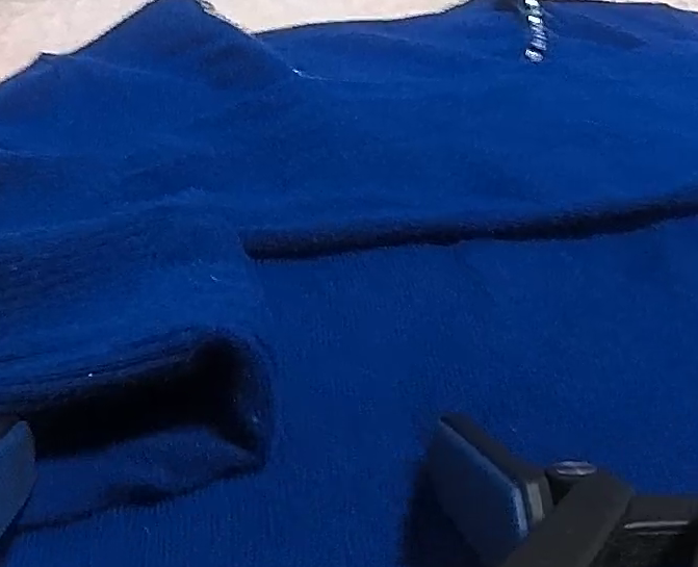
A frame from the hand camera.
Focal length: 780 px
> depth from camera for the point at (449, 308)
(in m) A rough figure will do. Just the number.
0.20
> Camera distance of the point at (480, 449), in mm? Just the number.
126
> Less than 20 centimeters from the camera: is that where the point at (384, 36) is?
no
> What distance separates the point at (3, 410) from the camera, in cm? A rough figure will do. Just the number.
14
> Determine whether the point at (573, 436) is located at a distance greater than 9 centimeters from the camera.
yes
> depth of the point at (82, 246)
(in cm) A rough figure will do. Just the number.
18
